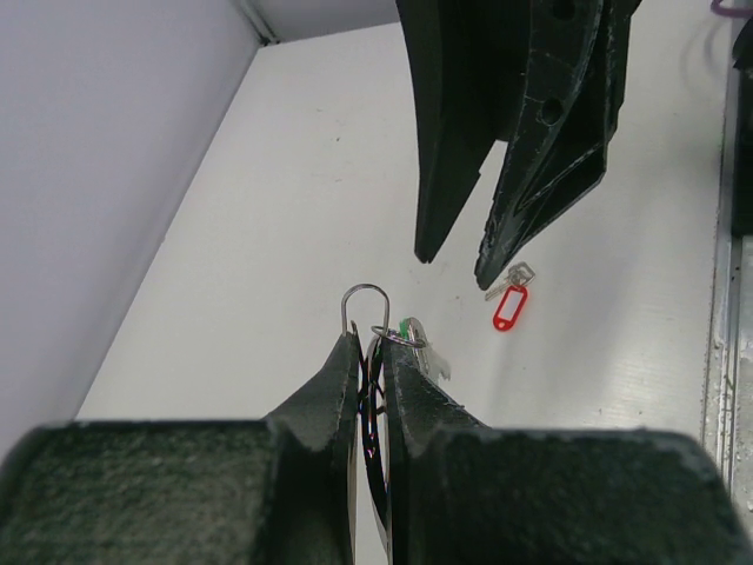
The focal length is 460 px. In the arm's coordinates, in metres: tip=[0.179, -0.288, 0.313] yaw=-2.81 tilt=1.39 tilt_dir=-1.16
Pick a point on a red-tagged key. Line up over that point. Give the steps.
Red-tagged key: at (506, 317)
Going straight down, the gripper lands at: (517, 463)
Offset right in the picture ≈ 0.009 m (as if seen from straight overhead; perspective puts the point's pixel left of the landing spot)
Offset up in the picture ≈ 0.129 m
Picture right, in the arm's axes = (cos(yaw), sin(yaw)) = (cos(-2.81), sin(-2.81)) = (-0.946, -0.326)
Picture up, in the arm's axes = (-sin(yaw), cos(yaw)) = (0.326, -0.946)
Move = offset right * picture right + offset up * picture up = 0.009 * (-0.946, -0.326) + 0.129 * (0.326, -0.946) = (0.034, -0.125) m
New position = tip + move = (0.179, -0.288) + (0.034, -0.125) = (0.213, -0.413) m
Distance to move = sqrt(0.034^2 + (-0.125)^2) = 0.130 m
Already lined up (within 0.02 m)? 0.130 >= 0.02, so no
